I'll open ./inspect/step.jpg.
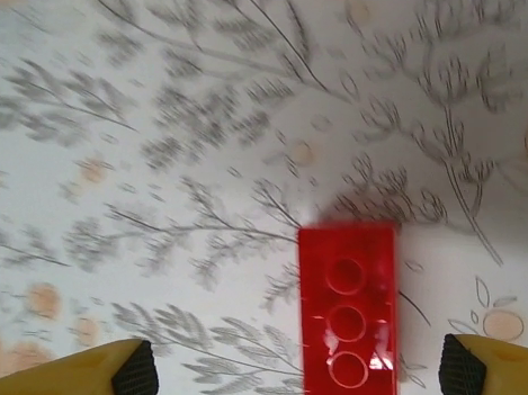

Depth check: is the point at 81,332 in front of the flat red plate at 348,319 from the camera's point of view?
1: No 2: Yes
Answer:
1
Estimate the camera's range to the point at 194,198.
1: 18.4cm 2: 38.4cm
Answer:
1
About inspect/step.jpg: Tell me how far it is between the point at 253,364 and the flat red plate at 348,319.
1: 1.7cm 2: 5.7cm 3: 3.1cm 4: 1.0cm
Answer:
2
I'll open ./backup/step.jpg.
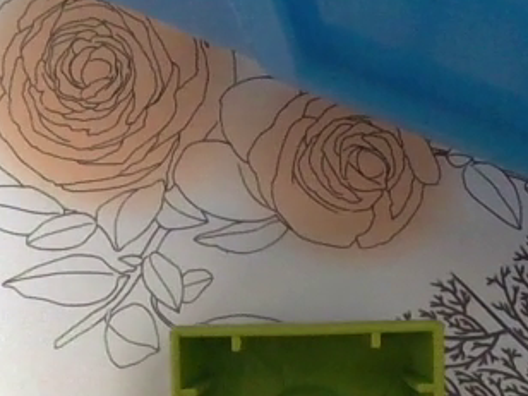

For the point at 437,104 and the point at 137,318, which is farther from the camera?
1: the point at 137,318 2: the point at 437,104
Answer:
1
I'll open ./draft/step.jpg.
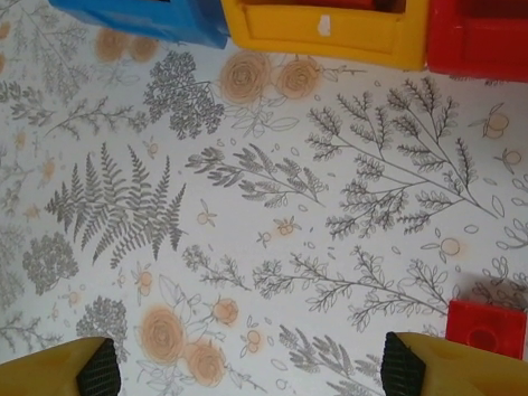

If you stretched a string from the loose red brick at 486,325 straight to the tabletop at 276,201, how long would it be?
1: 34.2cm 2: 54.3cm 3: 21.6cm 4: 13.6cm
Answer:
4
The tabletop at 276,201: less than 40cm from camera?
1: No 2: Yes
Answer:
2
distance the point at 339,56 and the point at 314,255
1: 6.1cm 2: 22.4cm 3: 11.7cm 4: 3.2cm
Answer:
3
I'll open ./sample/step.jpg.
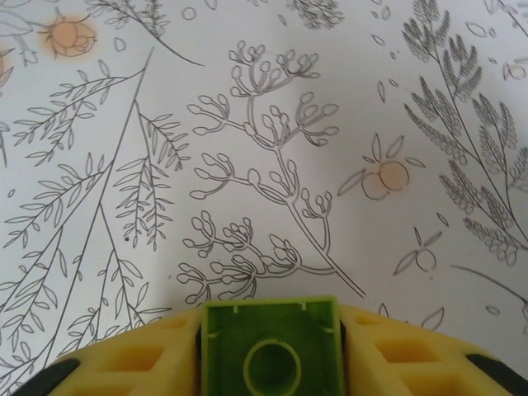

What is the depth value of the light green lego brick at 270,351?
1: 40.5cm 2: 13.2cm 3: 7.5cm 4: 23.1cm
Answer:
3
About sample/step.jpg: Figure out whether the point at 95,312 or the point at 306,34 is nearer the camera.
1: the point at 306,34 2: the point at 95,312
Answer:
2
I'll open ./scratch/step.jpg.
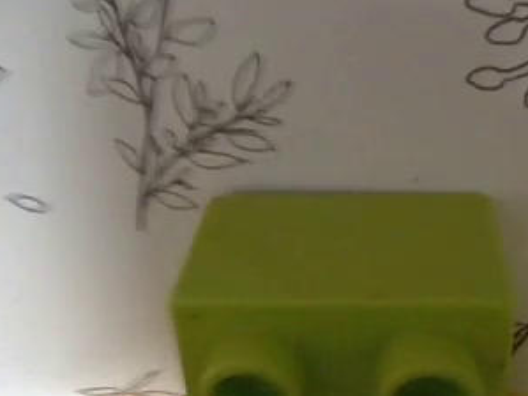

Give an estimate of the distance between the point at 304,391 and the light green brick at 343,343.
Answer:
0.8cm
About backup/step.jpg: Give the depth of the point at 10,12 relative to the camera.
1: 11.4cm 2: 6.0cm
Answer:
1
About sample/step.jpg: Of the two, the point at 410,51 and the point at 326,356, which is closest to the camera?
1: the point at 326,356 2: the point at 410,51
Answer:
1
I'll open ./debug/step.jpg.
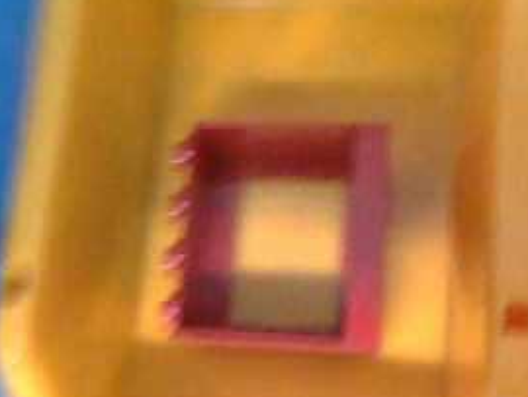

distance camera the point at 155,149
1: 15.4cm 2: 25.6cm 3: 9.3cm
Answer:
2
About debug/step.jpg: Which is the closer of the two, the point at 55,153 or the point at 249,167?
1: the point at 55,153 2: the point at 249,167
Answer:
1
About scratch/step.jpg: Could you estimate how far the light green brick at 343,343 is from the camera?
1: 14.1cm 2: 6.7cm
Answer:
2
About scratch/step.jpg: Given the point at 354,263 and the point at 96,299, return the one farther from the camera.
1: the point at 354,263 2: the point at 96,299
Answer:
2
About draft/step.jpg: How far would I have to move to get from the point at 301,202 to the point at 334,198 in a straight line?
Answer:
2.1cm
